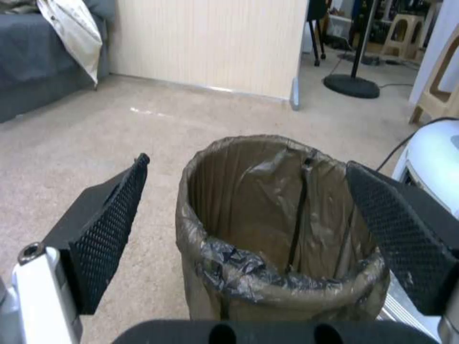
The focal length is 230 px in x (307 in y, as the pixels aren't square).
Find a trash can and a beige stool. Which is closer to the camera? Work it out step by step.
Trash can: at (276, 245), depth ≈ 43.0 cm
Beige stool: at (407, 47), depth ≈ 266.2 cm
Compare the depths: 43.0 < 266.2
Closer: trash can
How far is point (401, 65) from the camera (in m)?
2.438
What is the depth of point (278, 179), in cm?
39.3
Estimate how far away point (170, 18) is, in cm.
130.3
